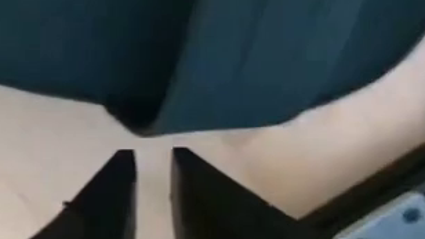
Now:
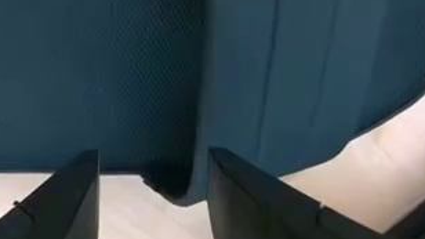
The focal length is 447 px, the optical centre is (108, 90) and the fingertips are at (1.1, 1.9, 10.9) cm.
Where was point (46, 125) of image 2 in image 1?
[16, 34]
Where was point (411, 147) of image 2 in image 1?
[352, 130]
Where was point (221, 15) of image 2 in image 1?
out of view
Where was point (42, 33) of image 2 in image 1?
out of view
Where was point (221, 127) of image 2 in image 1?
[200, 68]
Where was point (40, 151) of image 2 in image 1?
[9, 64]
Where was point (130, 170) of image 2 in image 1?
[95, 100]
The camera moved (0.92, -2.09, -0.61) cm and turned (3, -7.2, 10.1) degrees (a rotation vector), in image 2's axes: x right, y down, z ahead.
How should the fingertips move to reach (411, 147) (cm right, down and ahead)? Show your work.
In image 1: (352, 130)
Lens distortion: small
Without the rotation = (352, 130) rotated by (-3, 7.2, -10.1) degrees = (437, 105)
Parallax in y = 105 - 147 = -42 px
Pixels from centre = 105 - 90 = 15 px
Depth = (focal length × move down - pixels from centre × move ahead) / parallax = (447 × (-2.09) - 15 × (-0.61)) / (-42) = (-934.23 - (-9.15)) / (-42) = -925.08 / (-42) = 22.0 cm
Right of the camera ≈ 15.1 cm
Down from the camera ≈ 2.8 cm
From the fingertips = (right, down, depth) - fingertips = (15.1, 2.8, 22.0) - (1.1, 1.9, 10.9) = (14.0, 0.9, 11.1) cm
Between the fingers? no
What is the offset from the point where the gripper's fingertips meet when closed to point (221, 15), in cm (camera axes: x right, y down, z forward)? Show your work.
In image 1: out of view, so can't triangulate
Depth by eye ≈ 14.3 cm
Right of the camera = (x - centre x) × depth / focal length = (221 - 108) × 14.3 / 447 = 3.6 cm
Down from the camera = (y - centre y) × depth / focal length = (15 - 90) × 14.3 / 447 = -2.4 cm
From the fingertips = (right, down, depth) - fingertips = (3.6, -2.4, 14.3) - (1.1, 1.9, 10.9) = (2.5, -4.3, 3.4) cm
Between the fingers? no
